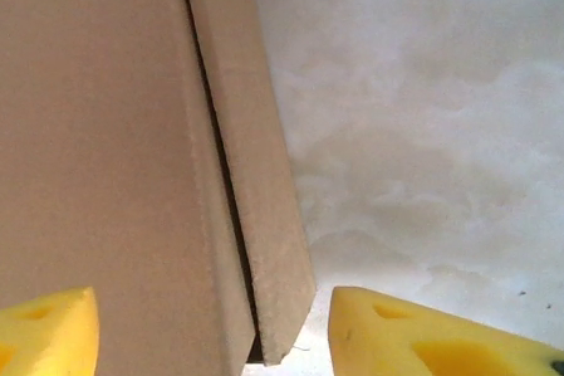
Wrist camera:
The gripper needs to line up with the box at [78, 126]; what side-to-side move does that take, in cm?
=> Left by 3.9 cm
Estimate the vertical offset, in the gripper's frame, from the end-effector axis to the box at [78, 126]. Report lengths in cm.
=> Up by 0.9 cm
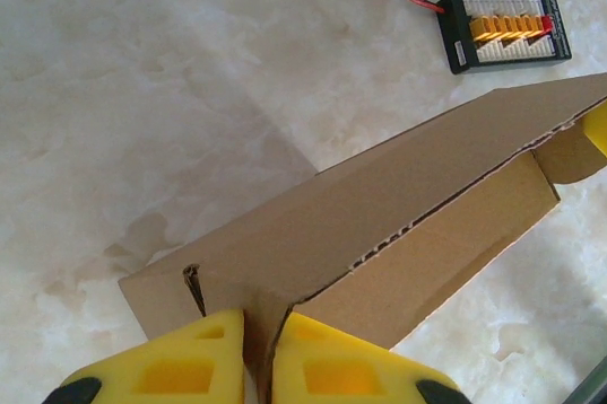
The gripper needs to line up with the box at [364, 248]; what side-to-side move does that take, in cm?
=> Right by 2.1 cm
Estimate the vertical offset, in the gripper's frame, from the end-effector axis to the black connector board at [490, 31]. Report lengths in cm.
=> Up by 1.5 cm
